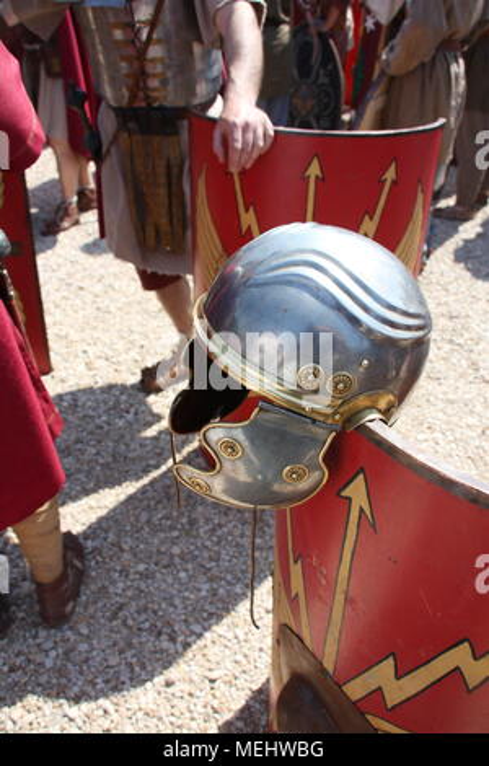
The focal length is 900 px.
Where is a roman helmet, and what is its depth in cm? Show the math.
Position in the image: (297, 360)
Endpoints: (209, 497), (372, 243)
Size in the image = √((372 − 209)² + (497 − 243)²) = 302 px
True size ≈ 32.8 cm
Distance from the camera = focal length × true size / size in the image = 900 × 32.8 / 302 = 97.7 cm
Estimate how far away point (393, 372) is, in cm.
98.4
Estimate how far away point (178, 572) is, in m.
1.726
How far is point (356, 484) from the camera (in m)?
0.978
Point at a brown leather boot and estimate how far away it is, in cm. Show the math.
Position in the image: (62, 585)
Endpoints: (49, 626), (77, 538)
Size in the image = √((77 − 49)² + (626 − 538)²) = 92 px
True size ≈ 16.5 cm
Distance from the camera = focal length × true size / size in the image = 900 × 16.5 / 92 = 161.4 cm
